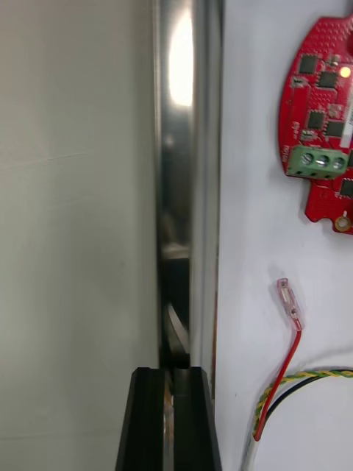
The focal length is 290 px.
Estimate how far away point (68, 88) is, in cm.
10.4
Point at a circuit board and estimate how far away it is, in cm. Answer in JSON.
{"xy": [323, 111], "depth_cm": 10.0}
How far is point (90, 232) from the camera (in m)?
0.117
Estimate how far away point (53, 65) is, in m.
0.102
